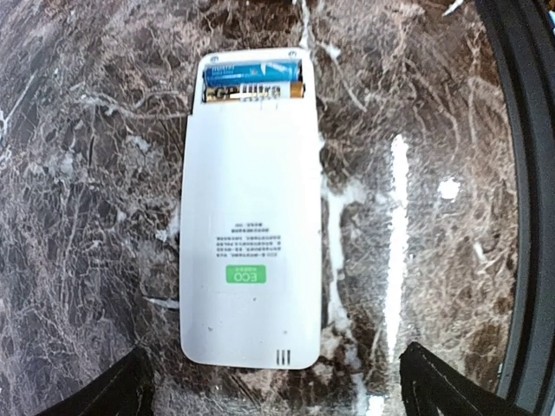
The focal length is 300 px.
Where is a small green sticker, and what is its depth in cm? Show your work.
Pixel: (236, 273)
Opposite edges: (226, 274), (265, 274)
Size in pixels = 265 − 226 = 39 px
True size ≈ 1.4 cm
Depth = focal length × true size / size in pixels = 300 × 1.4 / 39 = 10.8 cm
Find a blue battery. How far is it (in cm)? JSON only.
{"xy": [270, 71], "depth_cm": 12.1}
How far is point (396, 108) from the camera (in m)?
0.128
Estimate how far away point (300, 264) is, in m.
0.106
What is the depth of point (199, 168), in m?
0.115
